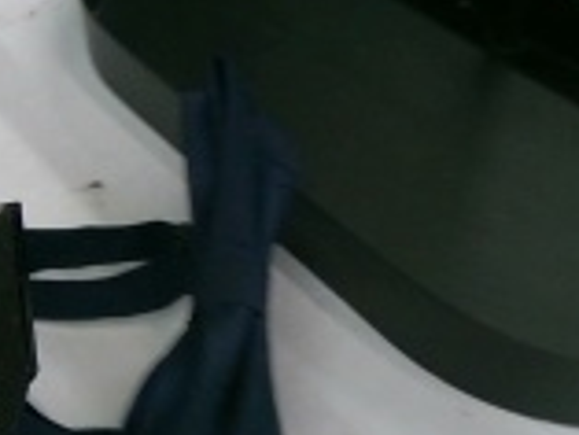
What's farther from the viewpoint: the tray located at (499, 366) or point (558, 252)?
point (558, 252)

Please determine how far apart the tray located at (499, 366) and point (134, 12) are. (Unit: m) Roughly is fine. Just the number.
0.22

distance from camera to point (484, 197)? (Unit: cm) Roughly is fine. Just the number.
27

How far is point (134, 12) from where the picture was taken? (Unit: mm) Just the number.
346

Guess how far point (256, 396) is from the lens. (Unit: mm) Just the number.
184

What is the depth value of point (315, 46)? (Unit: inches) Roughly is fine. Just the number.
13

